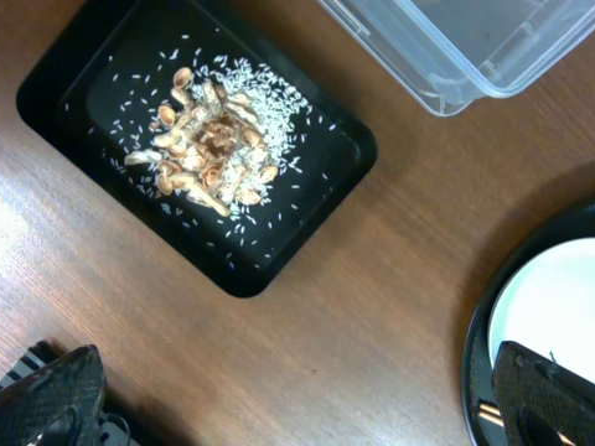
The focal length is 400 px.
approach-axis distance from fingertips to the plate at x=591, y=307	9 inches
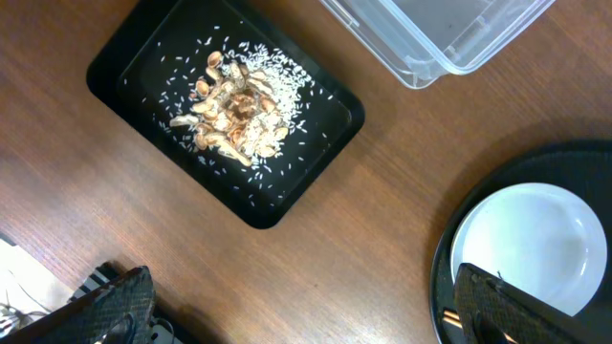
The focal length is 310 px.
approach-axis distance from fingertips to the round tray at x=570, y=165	11 inches
